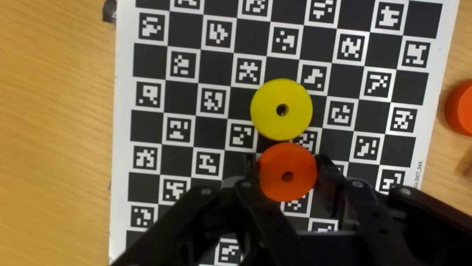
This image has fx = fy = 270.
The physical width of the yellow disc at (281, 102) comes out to 36 millimetres.
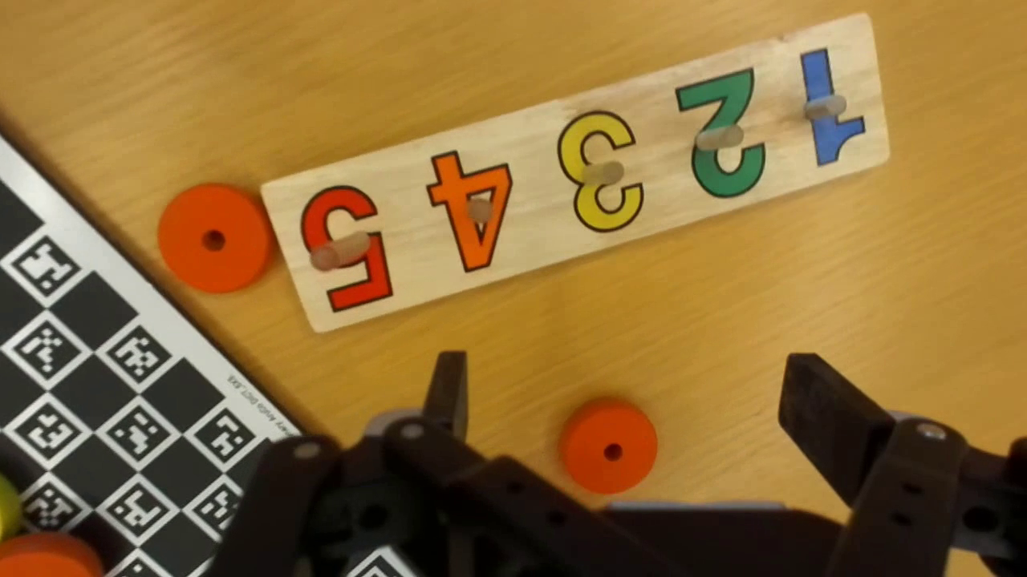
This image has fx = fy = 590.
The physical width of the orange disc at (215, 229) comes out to 36 millimetres.
